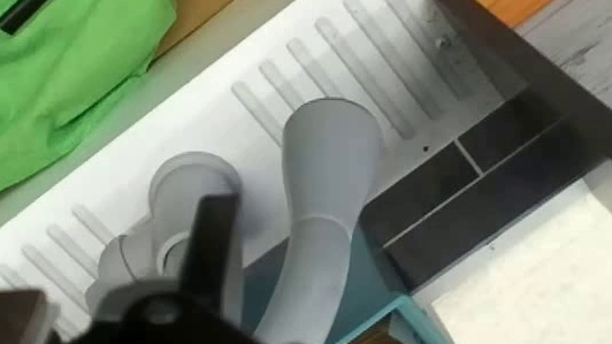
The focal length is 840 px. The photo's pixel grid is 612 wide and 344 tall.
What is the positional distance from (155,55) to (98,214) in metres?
0.116

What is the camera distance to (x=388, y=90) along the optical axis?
43.8cm

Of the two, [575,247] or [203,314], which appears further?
[575,247]

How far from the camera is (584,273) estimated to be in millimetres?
365

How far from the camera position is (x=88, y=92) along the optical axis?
18.60 inches

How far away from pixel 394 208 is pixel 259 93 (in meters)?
0.092

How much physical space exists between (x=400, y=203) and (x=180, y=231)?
4.65 inches

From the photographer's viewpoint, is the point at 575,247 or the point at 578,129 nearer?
the point at 578,129

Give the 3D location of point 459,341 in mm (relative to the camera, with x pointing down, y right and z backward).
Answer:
(74, 67, -373)

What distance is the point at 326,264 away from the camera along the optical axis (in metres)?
0.254

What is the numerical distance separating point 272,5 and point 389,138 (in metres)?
0.094

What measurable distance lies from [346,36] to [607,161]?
0.635 ft

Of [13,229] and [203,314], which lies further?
[13,229]

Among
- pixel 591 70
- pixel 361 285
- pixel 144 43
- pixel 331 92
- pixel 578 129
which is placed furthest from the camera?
pixel 144 43

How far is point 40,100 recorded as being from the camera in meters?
0.461

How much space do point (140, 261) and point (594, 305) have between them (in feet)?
0.676

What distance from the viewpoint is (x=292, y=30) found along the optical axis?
420 mm

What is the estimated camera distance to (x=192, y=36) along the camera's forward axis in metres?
0.511

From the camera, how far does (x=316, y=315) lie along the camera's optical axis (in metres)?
0.247

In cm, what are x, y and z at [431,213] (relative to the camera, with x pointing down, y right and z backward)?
(2.0, 6.2, -41.5)

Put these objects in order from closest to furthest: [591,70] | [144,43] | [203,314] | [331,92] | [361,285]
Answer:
1. [203,314]
2. [361,285]
3. [591,70]
4. [331,92]
5. [144,43]

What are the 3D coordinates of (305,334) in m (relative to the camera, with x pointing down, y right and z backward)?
(0.046, 0.000, -0.243)

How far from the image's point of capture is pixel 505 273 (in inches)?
14.68
